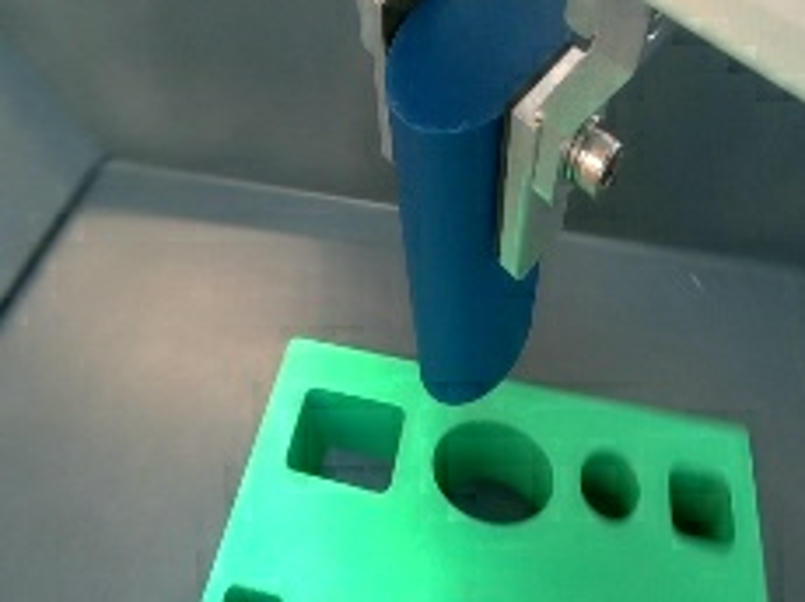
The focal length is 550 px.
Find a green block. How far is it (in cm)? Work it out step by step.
Pixel: (621, 565)
Edge pixels: (222, 544), (757, 544)
Size in pixels = 757 - 222 = 535 px
Actual size ≈ 23.0 cm
Depth = focal length × actual size / size in pixels = 550 × 23.0 / 535 = 23.6 cm
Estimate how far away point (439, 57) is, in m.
0.120
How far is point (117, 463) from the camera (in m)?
0.313
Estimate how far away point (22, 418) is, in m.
0.330
